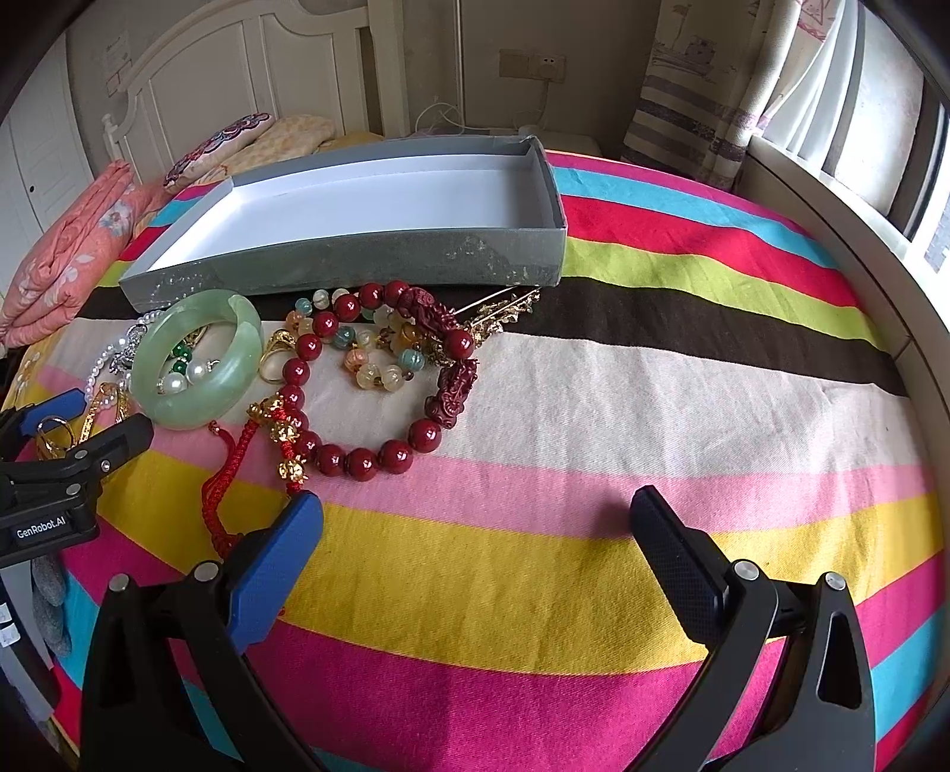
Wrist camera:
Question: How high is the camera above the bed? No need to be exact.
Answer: Approx. 4 inches

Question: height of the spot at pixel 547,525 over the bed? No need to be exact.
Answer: Approx. 0 inches

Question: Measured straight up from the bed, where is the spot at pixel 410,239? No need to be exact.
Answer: Approx. 1 inch

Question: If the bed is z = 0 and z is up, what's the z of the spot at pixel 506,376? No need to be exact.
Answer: Approx. 0 inches

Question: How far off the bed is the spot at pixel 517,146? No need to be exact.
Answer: Approx. 1 inch

